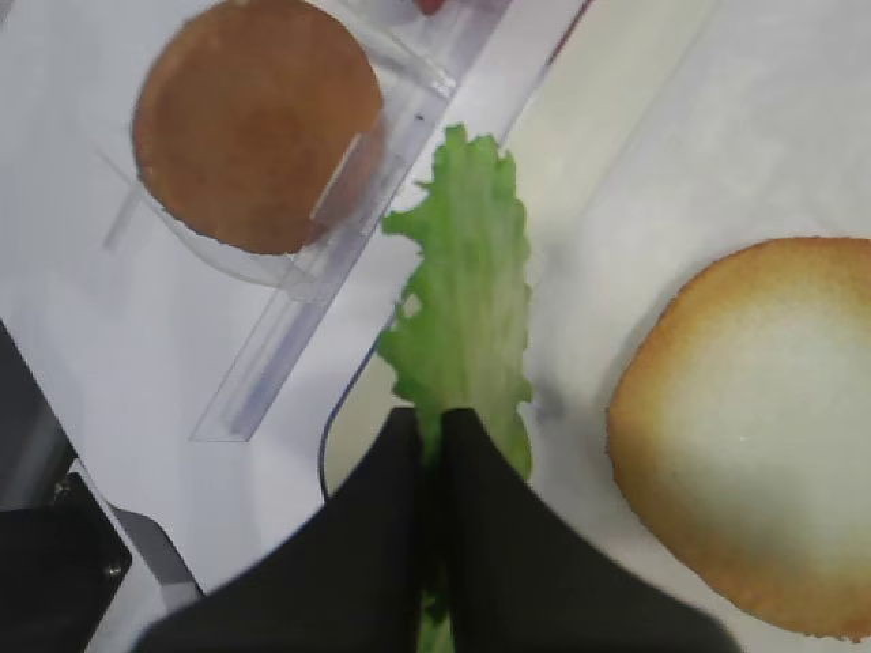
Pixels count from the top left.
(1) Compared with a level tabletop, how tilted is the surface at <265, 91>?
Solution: roughly 80 degrees
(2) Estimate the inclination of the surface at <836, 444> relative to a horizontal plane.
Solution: roughly 1 degree
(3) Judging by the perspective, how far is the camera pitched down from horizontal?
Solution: roughly 54 degrees
